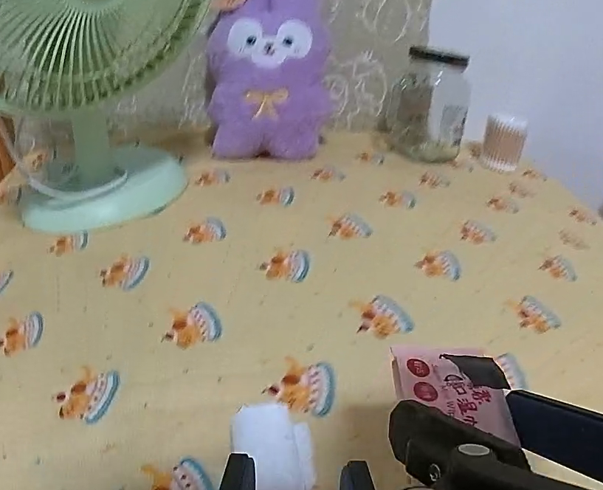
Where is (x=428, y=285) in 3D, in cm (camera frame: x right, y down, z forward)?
(9.1, 2.7, 31.8)

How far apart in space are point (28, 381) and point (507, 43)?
70.6cm

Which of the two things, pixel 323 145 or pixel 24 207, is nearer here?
pixel 24 207

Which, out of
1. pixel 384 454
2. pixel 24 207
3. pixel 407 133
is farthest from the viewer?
pixel 407 133

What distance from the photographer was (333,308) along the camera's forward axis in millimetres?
289

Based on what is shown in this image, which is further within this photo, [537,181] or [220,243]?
[537,181]

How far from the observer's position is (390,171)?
0.507 m

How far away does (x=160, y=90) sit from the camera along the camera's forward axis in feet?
1.823

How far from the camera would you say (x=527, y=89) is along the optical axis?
24.82 inches

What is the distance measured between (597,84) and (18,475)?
2.925ft

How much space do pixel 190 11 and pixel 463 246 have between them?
0.297 m

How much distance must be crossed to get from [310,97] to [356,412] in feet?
1.229

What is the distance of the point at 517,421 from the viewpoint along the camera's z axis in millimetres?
133

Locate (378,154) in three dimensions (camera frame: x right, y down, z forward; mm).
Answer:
(94, -114, 553)

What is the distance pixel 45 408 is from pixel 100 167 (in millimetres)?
267

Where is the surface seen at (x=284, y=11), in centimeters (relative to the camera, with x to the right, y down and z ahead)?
(-1.8, -27.8, 48.5)

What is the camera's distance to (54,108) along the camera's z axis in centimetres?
29.1

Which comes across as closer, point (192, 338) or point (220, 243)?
point (192, 338)

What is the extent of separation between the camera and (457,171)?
1.743ft

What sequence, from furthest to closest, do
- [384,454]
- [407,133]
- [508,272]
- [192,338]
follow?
[407,133], [508,272], [192,338], [384,454]

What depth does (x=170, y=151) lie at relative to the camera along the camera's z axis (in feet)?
1.739

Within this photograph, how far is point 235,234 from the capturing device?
14.39 inches

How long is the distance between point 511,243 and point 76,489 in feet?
1.262
